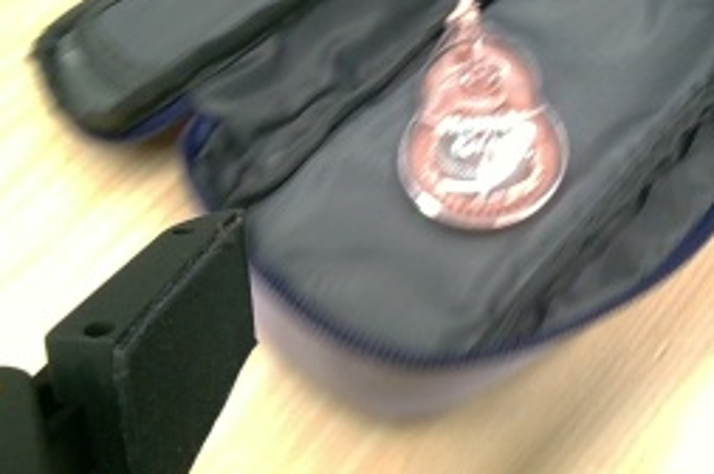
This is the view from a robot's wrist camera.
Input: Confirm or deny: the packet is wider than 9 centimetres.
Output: No.
